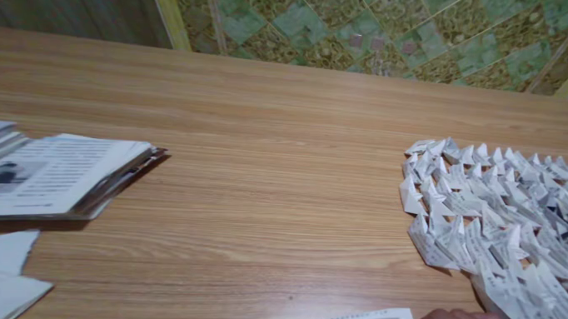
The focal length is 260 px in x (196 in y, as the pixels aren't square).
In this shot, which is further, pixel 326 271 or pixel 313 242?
pixel 313 242

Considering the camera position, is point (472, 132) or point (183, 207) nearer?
point (183, 207)

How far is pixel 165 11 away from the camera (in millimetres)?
2064

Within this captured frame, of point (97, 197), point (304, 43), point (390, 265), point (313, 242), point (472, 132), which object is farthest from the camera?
point (304, 43)

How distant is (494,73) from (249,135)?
2.28 m

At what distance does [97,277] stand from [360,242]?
24.2 cm

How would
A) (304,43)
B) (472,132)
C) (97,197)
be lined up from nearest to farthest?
(97,197)
(472,132)
(304,43)

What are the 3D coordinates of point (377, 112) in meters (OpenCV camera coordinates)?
(0.219, -0.150, 0.605)

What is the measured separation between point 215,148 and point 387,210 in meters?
0.30

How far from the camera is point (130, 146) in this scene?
1.280 feet

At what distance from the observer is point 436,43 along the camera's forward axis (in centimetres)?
175.9

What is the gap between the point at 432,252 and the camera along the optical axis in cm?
23.3

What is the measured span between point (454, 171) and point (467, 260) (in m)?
0.20

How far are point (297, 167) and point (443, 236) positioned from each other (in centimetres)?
24.0

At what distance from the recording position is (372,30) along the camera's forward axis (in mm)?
1818

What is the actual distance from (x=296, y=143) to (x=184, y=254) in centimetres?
27.6

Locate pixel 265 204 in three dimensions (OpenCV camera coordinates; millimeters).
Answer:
(-21, 76, 339)

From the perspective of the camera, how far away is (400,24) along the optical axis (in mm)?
1728

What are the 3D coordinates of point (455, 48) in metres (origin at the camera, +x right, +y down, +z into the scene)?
(1.207, -1.067, 1.731)

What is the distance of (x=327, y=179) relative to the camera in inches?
14.80

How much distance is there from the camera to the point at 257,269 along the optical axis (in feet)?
0.85

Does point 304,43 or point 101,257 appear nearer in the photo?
point 101,257

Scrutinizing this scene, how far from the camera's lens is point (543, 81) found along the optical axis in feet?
5.64
